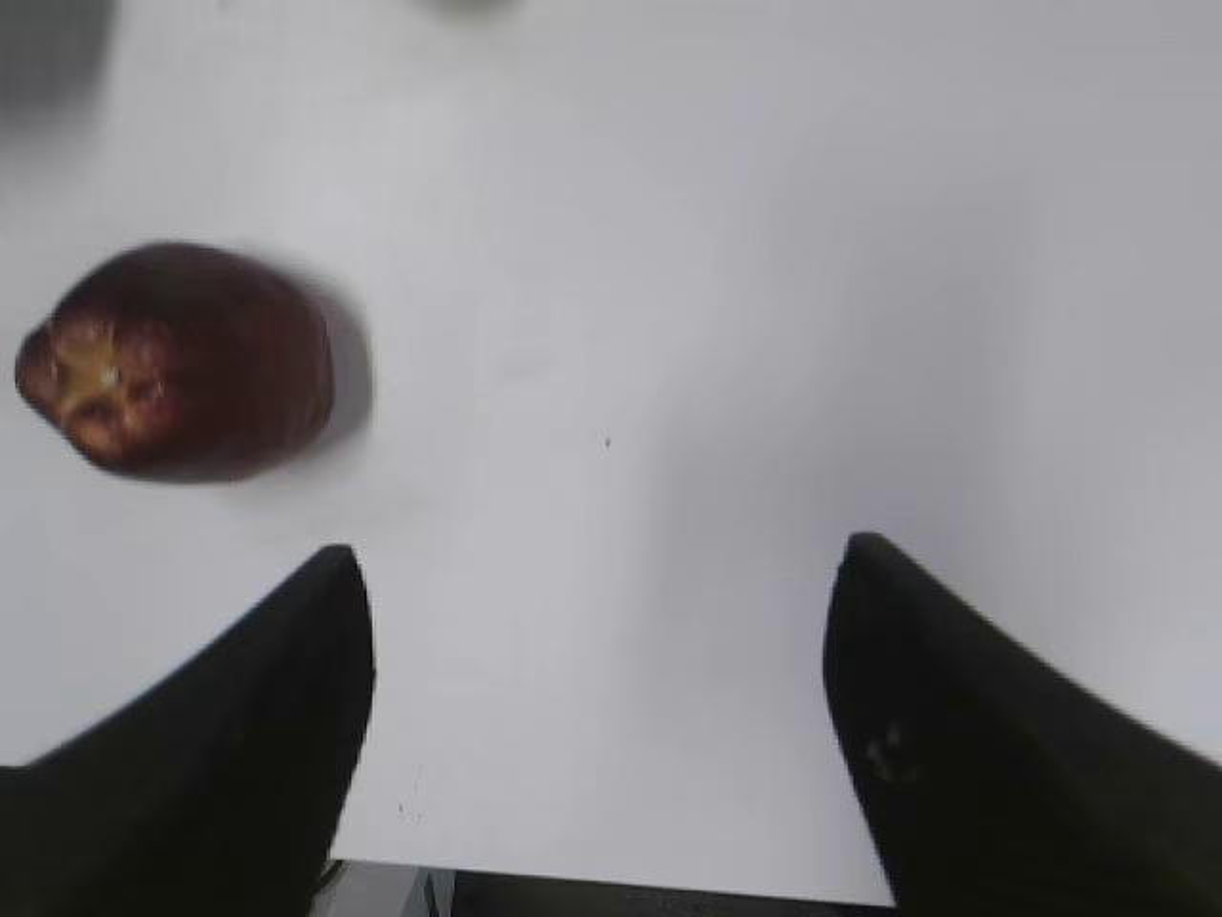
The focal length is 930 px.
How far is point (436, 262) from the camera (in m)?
0.306
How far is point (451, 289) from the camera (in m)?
0.307
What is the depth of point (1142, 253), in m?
0.301
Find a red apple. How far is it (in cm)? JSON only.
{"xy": [176, 360], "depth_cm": 24.4}
